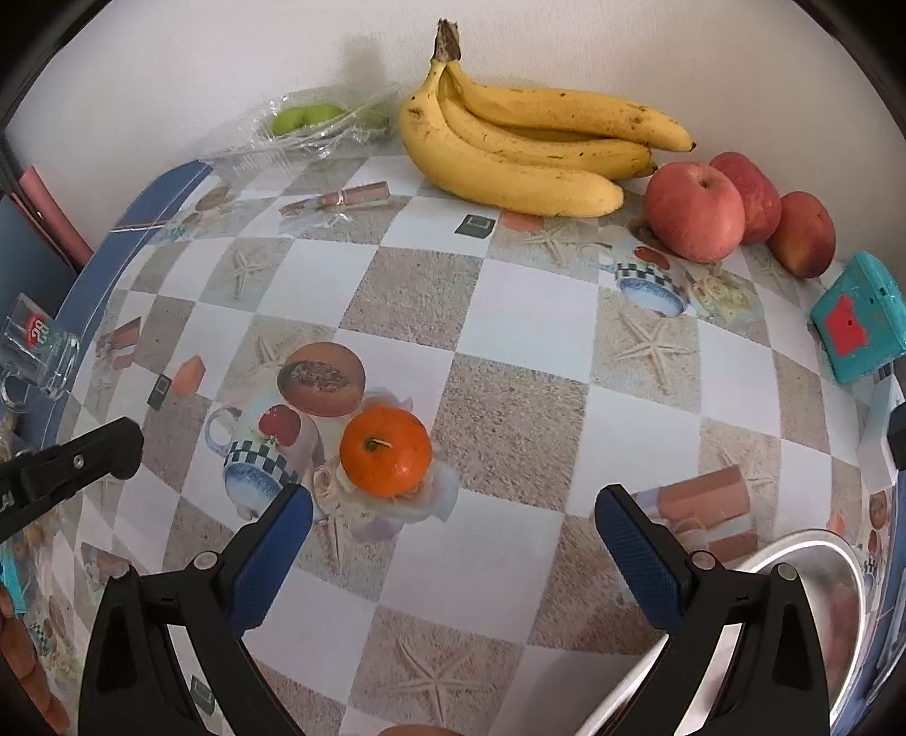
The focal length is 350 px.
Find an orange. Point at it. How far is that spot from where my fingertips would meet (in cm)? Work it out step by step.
Where the fingertips would meet: at (454, 484), depth ≈ 12.9 cm
Orange: at (385, 445), depth ≈ 12.5 cm
Ahead = object depth − fingertip depth = 12.5 − 12.9 = -0.4 cm
Right of the fingertips ≈ -2.5 cm
Down from the fingertips ≈ -1.6 cm
Distance = √(ahead² + right² + down²) = √((-0.4)² + (-2.5)² + (-1.6)²) = 3.0 cm
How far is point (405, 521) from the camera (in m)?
0.142
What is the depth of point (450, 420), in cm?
15.7
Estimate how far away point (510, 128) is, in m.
0.207
